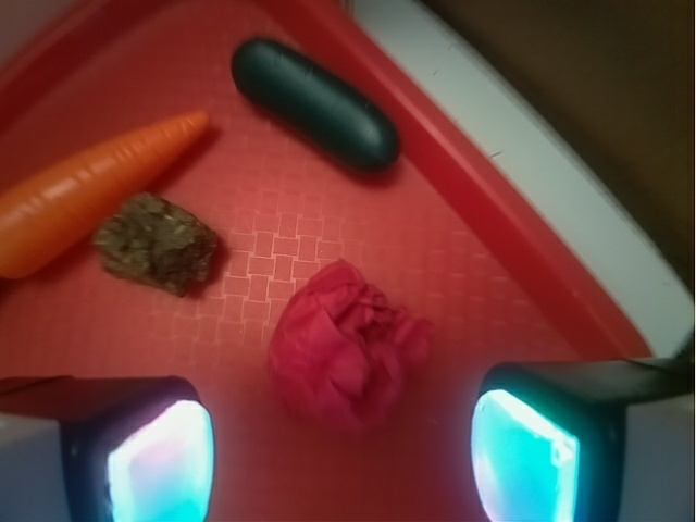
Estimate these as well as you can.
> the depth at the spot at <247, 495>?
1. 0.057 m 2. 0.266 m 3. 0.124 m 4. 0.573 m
3
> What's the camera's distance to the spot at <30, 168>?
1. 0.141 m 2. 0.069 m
1
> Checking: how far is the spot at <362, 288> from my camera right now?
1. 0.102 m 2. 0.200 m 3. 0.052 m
1
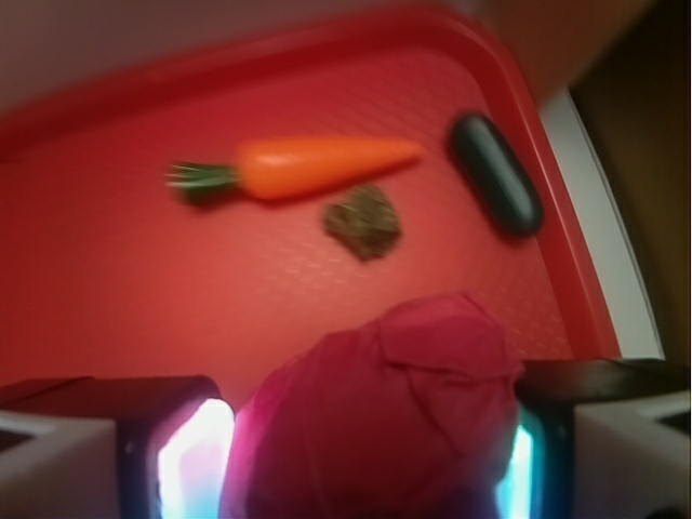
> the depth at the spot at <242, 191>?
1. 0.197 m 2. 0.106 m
1
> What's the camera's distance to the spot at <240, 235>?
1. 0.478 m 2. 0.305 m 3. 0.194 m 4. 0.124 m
3
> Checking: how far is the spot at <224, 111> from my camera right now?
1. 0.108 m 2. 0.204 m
2
